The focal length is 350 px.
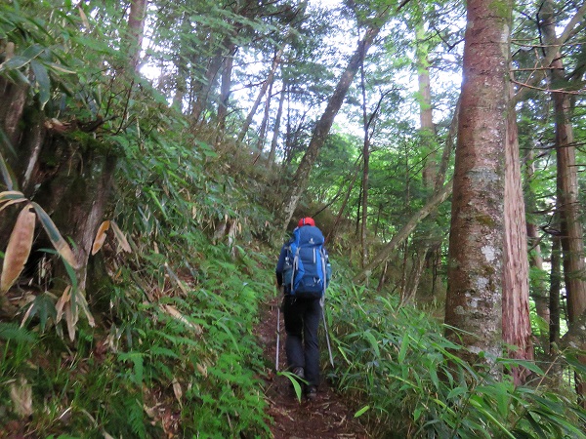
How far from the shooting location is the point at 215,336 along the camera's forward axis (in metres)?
3.21

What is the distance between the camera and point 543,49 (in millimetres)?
6305

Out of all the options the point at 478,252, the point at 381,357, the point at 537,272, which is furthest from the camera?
the point at 537,272

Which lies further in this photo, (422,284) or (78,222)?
(422,284)

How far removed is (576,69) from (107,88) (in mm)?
7019

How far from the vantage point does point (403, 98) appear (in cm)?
1007

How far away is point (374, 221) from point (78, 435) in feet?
34.9

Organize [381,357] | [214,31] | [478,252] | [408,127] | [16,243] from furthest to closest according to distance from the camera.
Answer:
[408,127] → [214,31] → [381,357] → [478,252] → [16,243]

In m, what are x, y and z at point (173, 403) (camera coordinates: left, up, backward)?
(0.83, -1.28, -2.42)

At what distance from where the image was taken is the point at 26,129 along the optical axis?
2.16 m

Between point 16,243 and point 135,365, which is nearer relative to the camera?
point 16,243

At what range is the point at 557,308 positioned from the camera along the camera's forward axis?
7.11 meters

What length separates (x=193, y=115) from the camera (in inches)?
301

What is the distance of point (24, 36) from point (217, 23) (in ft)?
15.3

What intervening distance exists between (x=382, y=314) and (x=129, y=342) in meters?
3.13

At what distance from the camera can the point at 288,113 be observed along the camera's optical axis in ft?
38.1

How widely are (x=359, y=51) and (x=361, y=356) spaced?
8.03m

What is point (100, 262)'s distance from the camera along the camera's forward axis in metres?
2.57

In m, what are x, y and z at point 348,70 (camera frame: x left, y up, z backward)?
(-1.45, 3.91, -9.09)

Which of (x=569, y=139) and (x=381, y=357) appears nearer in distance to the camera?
(x=381, y=357)

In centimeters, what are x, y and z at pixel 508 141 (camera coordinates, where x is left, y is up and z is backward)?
(-276, 99, -444)

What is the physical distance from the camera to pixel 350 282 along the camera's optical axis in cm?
641

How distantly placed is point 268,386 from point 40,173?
2759 millimetres
